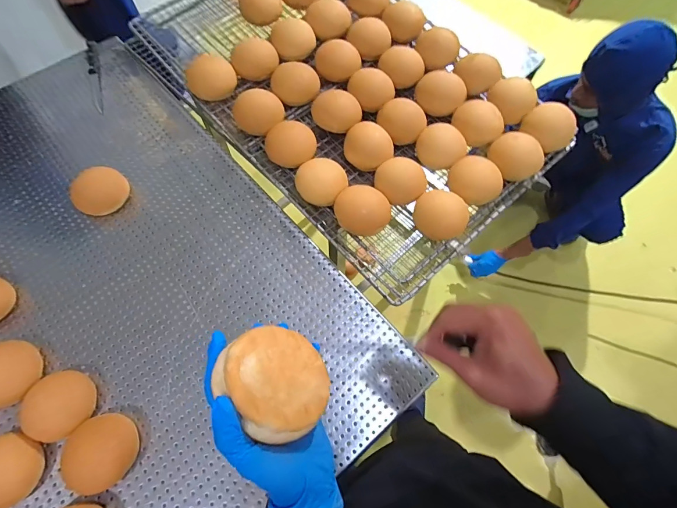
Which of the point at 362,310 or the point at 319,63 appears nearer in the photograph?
the point at 362,310

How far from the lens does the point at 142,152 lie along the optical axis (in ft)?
2.435

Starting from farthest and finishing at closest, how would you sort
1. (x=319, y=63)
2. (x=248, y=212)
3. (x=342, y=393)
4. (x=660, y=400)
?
(x=660, y=400), (x=319, y=63), (x=248, y=212), (x=342, y=393)

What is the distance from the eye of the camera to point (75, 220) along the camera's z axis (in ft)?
2.220

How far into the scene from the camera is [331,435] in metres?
0.517

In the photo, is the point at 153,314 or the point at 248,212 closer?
the point at 153,314

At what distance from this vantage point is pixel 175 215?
679 millimetres

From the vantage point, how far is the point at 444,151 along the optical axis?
0.695m

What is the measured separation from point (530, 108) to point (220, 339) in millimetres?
741

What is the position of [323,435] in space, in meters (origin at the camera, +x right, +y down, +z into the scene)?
(-0.015, 0.171, 0.318)

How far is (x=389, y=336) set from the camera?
585mm

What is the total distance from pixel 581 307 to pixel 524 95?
44.54 inches

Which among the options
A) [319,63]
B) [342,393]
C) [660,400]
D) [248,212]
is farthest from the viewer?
[660,400]

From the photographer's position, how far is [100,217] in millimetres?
679

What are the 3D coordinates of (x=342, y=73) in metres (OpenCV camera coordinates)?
(0.008, -0.387, 0.776)

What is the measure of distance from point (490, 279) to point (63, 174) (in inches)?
58.82

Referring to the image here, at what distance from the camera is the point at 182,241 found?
0.660m

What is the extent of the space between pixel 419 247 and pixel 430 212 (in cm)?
6.9

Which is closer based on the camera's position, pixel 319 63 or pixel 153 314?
pixel 153 314

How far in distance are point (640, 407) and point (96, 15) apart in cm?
239.3

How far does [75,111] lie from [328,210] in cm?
61.0

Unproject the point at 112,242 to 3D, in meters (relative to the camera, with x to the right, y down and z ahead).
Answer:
(-0.425, -0.019, 0.660)

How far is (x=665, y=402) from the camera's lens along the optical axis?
1358 mm
